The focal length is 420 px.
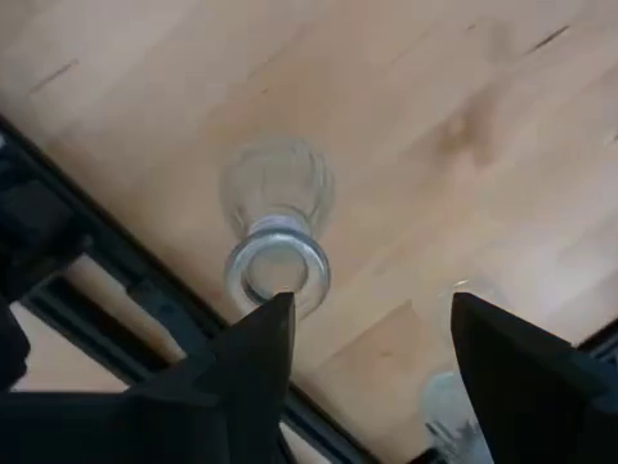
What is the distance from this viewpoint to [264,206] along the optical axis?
11.04 inches

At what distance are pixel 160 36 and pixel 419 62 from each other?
0.500 ft

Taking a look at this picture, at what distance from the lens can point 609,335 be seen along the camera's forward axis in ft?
1.118

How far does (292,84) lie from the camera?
254 mm

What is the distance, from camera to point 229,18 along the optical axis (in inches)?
9.40

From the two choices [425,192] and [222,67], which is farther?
[425,192]

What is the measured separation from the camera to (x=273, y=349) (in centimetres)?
8.2

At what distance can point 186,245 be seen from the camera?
28.6 centimetres

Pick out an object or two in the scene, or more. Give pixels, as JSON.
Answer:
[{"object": "clear vase", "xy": [278, 221]}]

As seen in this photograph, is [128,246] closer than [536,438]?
No

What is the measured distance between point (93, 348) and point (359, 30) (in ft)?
0.871

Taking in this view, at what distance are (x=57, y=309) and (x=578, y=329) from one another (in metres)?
0.397

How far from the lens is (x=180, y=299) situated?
27.8 centimetres

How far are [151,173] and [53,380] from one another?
0.170 meters

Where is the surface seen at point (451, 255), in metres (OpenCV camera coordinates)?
(0.106, 0.018, 0.304)

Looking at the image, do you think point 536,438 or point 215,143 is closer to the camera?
point 536,438

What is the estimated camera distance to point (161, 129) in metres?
0.258

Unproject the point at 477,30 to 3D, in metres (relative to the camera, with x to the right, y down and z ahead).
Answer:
(0.103, -0.124, 0.250)
